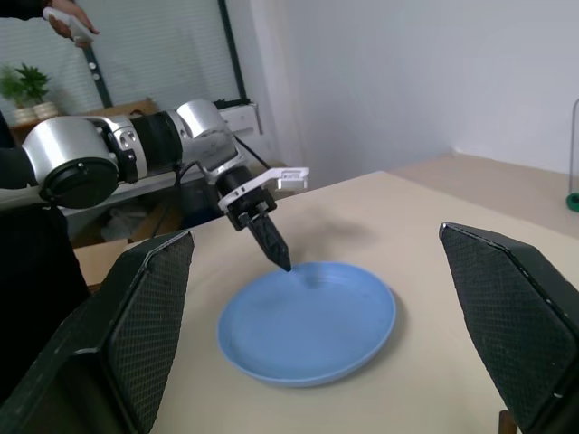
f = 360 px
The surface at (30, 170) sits 12.7 inches from the camera.
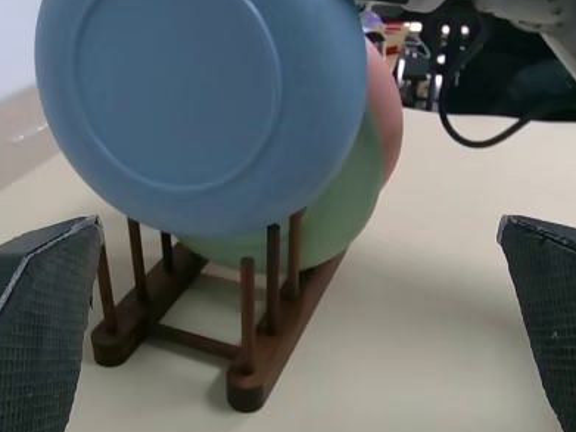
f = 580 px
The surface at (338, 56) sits 10.1 inches from the camera.
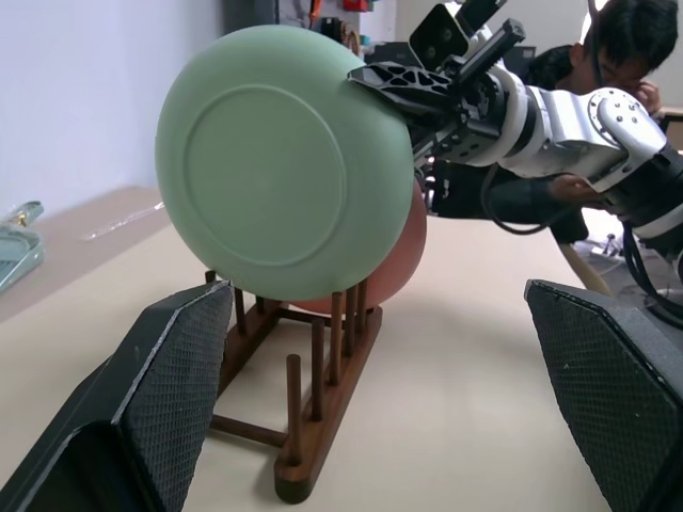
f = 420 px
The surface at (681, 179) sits 12.1 inches from the camera.
